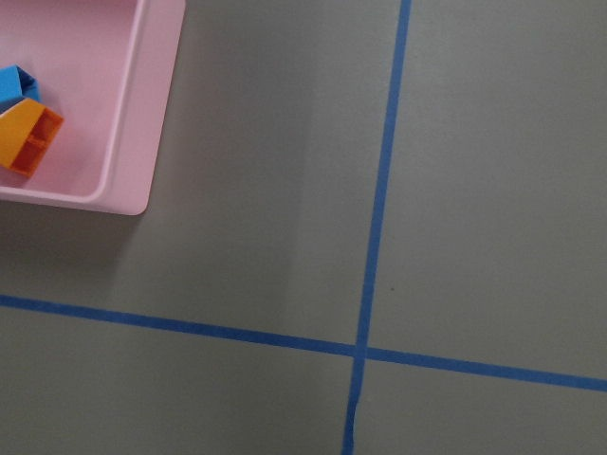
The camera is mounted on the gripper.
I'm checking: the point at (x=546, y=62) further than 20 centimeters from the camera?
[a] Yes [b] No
[a] Yes
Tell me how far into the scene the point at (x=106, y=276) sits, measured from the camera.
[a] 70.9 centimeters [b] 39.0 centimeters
[b] 39.0 centimeters
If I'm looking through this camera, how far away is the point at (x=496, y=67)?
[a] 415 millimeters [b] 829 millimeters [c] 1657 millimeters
[a] 415 millimeters
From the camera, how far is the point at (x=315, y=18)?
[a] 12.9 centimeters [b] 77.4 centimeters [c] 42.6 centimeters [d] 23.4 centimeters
[c] 42.6 centimeters
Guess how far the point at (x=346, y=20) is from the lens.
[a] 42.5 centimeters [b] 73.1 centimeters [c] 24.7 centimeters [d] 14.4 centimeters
[a] 42.5 centimeters
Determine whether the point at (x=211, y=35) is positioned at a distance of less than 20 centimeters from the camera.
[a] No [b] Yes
[a] No
